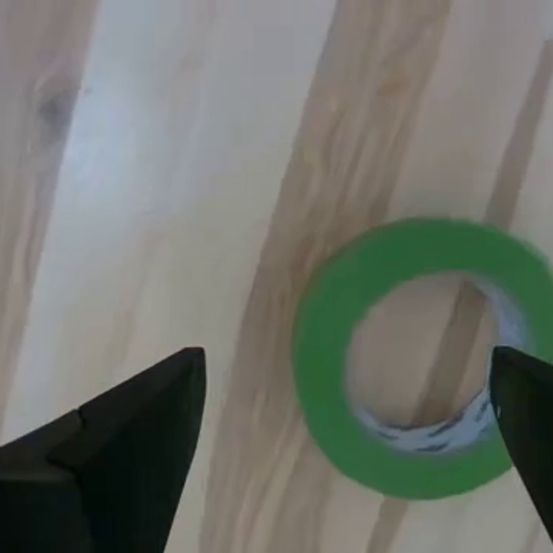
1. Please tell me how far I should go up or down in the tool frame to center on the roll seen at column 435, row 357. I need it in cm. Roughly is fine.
down 6cm
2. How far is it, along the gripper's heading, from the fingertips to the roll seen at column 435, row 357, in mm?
108mm
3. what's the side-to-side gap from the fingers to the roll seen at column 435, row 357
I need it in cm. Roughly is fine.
right 5cm
